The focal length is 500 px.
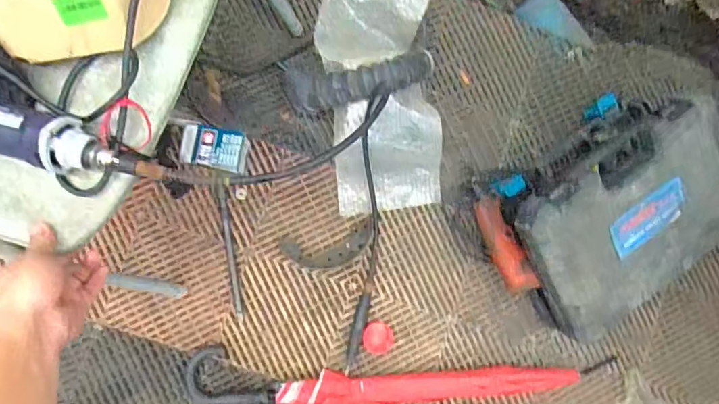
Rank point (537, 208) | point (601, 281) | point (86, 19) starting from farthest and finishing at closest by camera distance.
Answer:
point (601, 281) > point (537, 208) > point (86, 19)

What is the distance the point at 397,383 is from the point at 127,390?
0.484 metres

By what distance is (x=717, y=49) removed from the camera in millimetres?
1193

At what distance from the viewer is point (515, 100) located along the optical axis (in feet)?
3.304

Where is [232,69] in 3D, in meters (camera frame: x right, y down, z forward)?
(-0.237, -0.247, 0.934)

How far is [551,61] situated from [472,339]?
579 millimetres

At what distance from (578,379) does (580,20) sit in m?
0.806

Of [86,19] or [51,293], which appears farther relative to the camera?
[86,19]

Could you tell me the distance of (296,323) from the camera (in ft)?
3.045

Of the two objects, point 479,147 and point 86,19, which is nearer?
point 86,19

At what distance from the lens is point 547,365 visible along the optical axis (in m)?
0.972

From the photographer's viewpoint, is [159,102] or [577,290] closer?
[159,102]

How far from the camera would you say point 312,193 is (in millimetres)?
940

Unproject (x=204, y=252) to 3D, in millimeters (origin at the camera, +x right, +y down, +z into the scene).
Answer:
(-283, 92, 914)

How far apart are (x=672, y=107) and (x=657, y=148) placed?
95mm

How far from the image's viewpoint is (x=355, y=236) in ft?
3.064

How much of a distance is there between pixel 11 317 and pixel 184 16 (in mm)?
359

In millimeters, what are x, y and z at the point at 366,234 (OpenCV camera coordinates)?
(13, 60, 936)

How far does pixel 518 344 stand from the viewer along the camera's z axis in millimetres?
970

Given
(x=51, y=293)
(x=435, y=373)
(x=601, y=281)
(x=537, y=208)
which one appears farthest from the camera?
(x=435, y=373)

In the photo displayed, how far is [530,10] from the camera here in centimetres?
122.0

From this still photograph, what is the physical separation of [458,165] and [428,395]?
438mm

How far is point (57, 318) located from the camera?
454 mm
